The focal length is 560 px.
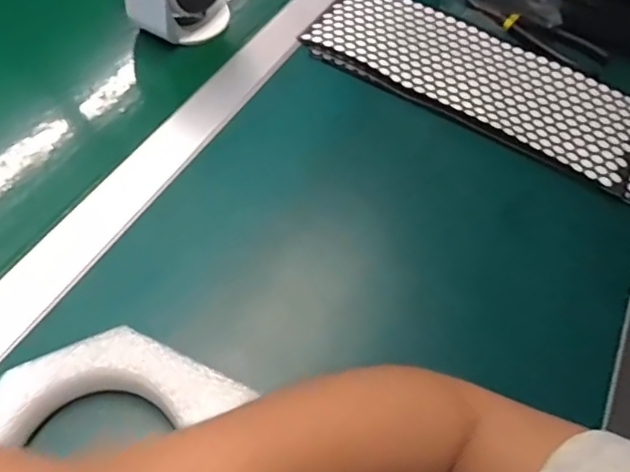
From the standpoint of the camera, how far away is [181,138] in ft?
1.892

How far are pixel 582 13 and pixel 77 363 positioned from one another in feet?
1.890

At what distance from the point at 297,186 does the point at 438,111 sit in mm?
160

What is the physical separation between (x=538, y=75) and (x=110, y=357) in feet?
1.569

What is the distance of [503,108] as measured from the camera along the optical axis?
53.2cm

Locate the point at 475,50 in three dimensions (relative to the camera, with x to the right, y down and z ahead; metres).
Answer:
(0.161, -0.189, 0.574)

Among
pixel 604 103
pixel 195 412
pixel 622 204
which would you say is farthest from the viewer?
pixel 604 103

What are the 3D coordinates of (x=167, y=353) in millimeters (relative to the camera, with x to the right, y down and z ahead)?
(-86, 68, 324)

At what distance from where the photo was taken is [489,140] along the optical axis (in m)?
0.518

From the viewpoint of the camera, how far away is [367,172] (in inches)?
22.06

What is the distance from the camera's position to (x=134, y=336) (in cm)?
32.5

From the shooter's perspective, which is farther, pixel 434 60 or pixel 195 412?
pixel 434 60

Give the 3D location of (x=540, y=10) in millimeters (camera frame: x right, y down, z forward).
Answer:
(232, -235, 591)

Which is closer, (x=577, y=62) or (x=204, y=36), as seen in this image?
(x=204, y=36)

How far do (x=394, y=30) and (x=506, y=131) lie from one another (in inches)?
6.19

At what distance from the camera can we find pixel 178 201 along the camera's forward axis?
605mm

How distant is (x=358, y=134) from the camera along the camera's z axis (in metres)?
0.551

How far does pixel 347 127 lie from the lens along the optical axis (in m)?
0.552

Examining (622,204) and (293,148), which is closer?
(622,204)

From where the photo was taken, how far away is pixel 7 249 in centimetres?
38.9

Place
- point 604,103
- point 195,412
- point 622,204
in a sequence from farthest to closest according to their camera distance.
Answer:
point 604,103, point 622,204, point 195,412

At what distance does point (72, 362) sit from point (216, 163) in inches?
12.54

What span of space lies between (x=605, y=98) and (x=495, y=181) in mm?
146
